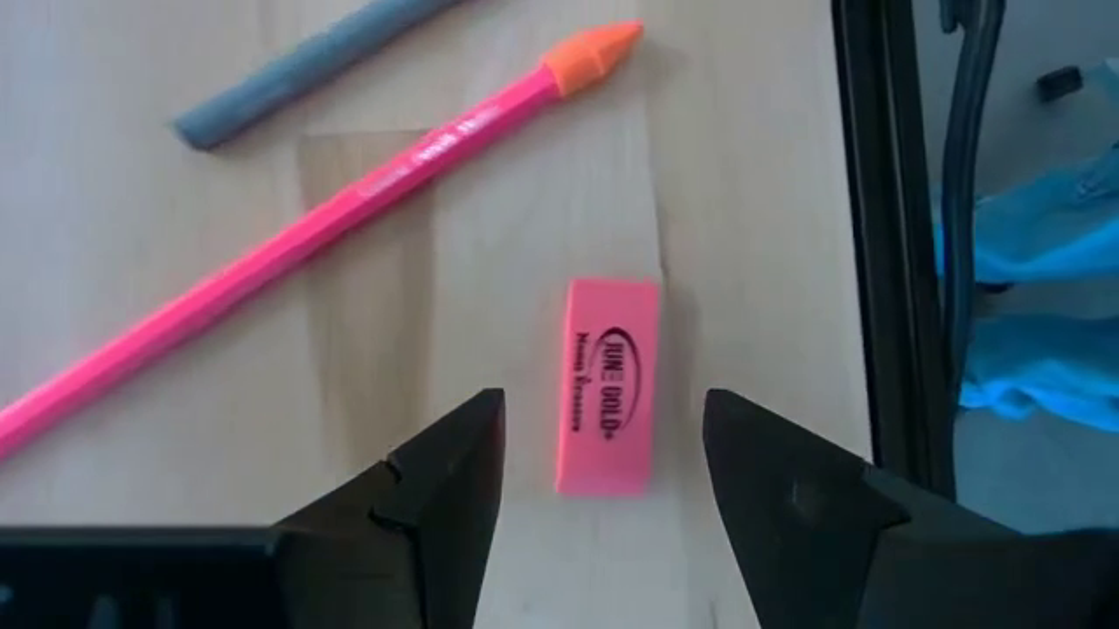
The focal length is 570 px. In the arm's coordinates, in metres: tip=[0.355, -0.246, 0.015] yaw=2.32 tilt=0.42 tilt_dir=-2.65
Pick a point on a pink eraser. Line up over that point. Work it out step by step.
Pink eraser: at (609, 385)
Going straight down, the gripper lands at: (596, 407)
Offset right in the image ≈ 0.003 m
Offset up in the image ≈ 0.005 m
Image right, in the arm's axes = (cos(yaw), sin(yaw)) = (cos(2.32), sin(2.32)) = (-0.681, 0.732)
Image up, in the arm's axes = (-sin(yaw), cos(yaw)) = (-0.732, -0.681)
Move = offset right × image right + offset up × image up = 0.003 × (-0.681, 0.732) + 0.005 × (-0.732, -0.681) = (-0.006, -0.001) m
Target = tip + move = (0.355, -0.246) + (-0.006, -0.001) = (0.349, -0.247) m
Distance to move = √((-0.006)² + (-0.001)²) = 0.006 m
Already lined up (within 0.02 m)? 0.006 < 0.02, so yes
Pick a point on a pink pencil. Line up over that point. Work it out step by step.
Pink pencil: at (299, 228)
Going straight down, the gripper lands at: (596, 407)
Offset right in the image ≈ -0.066 m
Offset up in the image ≈ 0.041 m
Image right, in the arm's axes = (cos(yaw), sin(yaw)) = (cos(2.32), sin(2.32)) = (-0.681, 0.732)
Image up, in the arm's axes = (-sin(yaw), cos(yaw)) = (-0.732, -0.681)
Move = offset right × image right + offset up × image up = -0.066 × (-0.681, 0.732) + 0.041 × (-0.732, -0.681) = (0.015, -0.076) m
Target = tip + move = (0.355, -0.246) + (0.015, -0.076) = (0.370, -0.322) m
Distance to move = √(0.015² + (-0.076)²) = 0.077 m
Already lined up (within 0.02 m)? 0.077 ≥ 0.02, so no
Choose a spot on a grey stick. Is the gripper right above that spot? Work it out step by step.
Grey stick: at (299, 70)
Going straight down, the gripper lands at: (596, 407)
Offset right in the image ≈ -0.067 m
Offset up in the image ≈ 0.076 m
Image right, in the arm's axes = (cos(yaw), sin(yaw)) = (cos(2.32), sin(2.32)) = (-0.681, 0.732)
Image up, in the arm's axes = (-sin(yaw), cos(yaw)) = (-0.732, -0.681)
Move = offset right × image right + offset up × image up = -0.067 × (-0.681, 0.732) + 0.076 × (-0.732, -0.681) = (-0.010, -0.101) m
Target = tip + move = (0.355, -0.246) + (-0.010, -0.101) = (0.345, -0.347) m
Distance to move = √((-0.010)² + (-0.101)²) = 0.101 m
Lined up (within 0.02 m)? 0.101 ≥ 0.02, so no
